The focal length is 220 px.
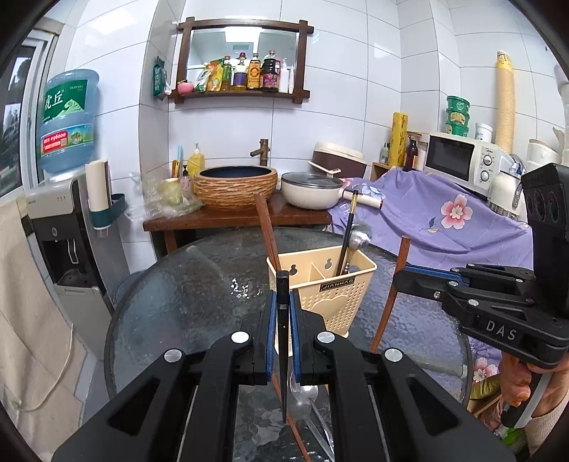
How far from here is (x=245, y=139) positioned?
3.652 feet

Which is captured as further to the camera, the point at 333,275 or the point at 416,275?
the point at 333,275

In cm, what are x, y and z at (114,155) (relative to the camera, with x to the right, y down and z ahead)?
(-69.1, -33.9, 64.1)

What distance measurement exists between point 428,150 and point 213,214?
115.1cm

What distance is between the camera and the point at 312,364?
0.067 metres

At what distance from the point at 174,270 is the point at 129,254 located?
22.65 inches

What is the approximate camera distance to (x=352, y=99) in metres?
1.109

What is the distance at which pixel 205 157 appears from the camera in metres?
1.106

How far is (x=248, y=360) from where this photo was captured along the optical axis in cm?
7.0

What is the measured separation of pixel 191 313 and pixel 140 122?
2.494ft

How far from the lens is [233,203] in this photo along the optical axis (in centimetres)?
84.6

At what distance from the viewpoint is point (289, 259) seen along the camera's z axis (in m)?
0.306

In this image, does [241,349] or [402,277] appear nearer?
[241,349]

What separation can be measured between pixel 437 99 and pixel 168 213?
1.545 meters

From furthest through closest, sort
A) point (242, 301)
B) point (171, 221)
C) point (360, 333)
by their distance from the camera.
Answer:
point (171, 221) → point (242, 301) → point (360, 333)

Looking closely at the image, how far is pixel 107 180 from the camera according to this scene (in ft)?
1.759

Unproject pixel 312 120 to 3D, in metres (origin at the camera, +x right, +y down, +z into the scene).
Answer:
(0.165, -0.695, 1.136)

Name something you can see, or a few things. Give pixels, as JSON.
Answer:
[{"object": "black chopstick", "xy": [283, 327]}]
